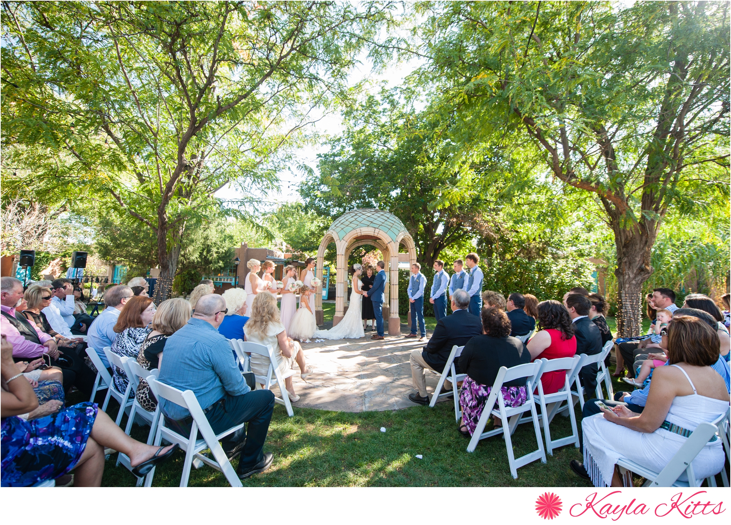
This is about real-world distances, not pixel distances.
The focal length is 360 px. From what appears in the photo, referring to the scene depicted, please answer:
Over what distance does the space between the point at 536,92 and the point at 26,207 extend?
21.7 meters

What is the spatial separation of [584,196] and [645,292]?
24.4ft

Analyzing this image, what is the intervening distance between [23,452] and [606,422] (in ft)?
12.1

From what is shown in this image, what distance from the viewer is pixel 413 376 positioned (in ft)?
14.5

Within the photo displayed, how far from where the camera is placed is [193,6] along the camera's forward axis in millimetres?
6375

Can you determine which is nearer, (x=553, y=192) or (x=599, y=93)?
(x=599, y=93)

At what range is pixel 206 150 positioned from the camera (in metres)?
9.02

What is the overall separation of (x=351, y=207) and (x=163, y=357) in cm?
1299

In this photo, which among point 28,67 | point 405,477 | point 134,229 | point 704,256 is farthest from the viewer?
point 134,229

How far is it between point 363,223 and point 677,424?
8504 millimetres

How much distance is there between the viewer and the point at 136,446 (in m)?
2.41

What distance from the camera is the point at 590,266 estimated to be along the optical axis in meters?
13.5

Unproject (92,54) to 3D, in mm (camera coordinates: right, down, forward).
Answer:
(-4585, -3489, 6137)

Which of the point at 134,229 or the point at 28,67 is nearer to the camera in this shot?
the point at 28,67

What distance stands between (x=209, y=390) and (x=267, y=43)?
7189 millimetres

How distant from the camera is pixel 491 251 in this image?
14.7 m

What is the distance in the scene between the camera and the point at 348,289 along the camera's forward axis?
65.6 feet

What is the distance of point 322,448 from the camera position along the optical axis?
10.6 ft

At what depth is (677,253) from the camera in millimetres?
13039

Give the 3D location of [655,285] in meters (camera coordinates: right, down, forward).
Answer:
(10.26, 0.79, 12.89)

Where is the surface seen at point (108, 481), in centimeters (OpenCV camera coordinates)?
(-193, 164, 273)

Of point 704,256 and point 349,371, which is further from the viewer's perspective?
point 704,256

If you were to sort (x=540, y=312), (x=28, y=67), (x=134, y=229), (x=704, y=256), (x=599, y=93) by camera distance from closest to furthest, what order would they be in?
(x=540, y=312)
(x=599, y=93)
(x=28, y=67)
(x=704, y=256)
(x=134, y=229)
